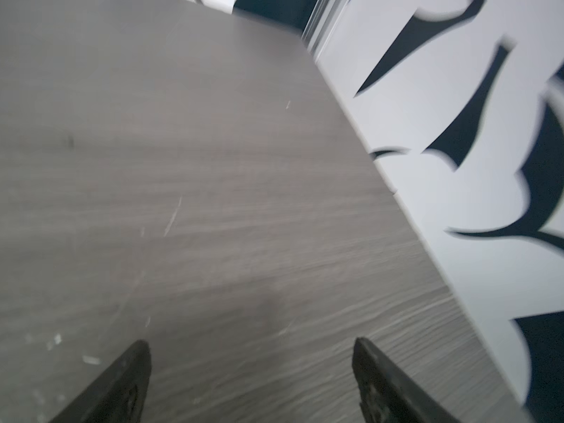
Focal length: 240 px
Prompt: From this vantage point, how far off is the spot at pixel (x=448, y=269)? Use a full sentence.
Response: As far as I can tell, the spot at pixel (x=448, y=269) is 0.312m from the camera.

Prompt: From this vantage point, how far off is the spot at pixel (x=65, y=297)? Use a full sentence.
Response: As far as I can tell, the spot at pixel (x=65, y=297) is 0.103m from the camera.

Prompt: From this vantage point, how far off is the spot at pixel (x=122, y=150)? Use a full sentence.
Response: As far as I can tell, the spot at pixel (x=122, y=150) is 0.156m from the camera.

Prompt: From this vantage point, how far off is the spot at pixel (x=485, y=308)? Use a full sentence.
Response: As far as I can tell, the spot at pixel (x=485, y=308) is 0.285m from the camera.

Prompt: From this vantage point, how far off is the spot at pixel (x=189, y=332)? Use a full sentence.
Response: As far as I can tell, the spot at pixel (x=189, y=332) is 0.121m from the camera.

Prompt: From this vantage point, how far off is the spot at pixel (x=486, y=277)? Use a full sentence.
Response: As far as I can tell, the spot at pixel (x=486, y=277) is 0.283m from the camera.

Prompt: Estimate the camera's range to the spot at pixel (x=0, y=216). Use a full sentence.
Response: The distance from the camera to the spot at pixel (x=0, y=216) is 0.105m.

